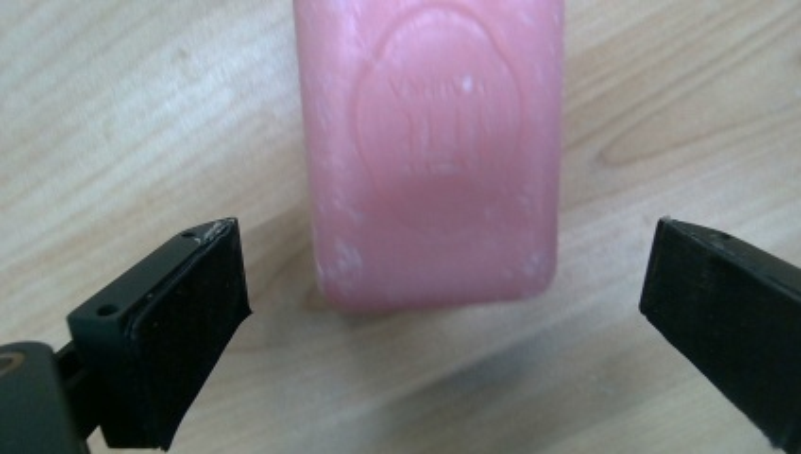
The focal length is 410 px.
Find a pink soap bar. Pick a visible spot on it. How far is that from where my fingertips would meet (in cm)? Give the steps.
Where the fingertips would meet: pixel (437, 234), depth ~ 11.2 cm
Pink soap bar: pixel (431, 74), depth ~ 7.7 cm
Forward = object depth - fingertip depth = 7.7 - 11.2 = -3.5 cm
Right of the fingertips ~ -0.4 cm
Down from the fingertips ~ -3.1 cm
Total distance = sqrt(forward**2 + right**2 + down**2) = sqrt((-3.5)**2 + (-0.4)**2 + (-3.1)**2) = 4.7 cm
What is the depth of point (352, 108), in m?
0.08
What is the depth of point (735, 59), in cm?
10.9
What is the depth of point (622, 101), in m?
0.11
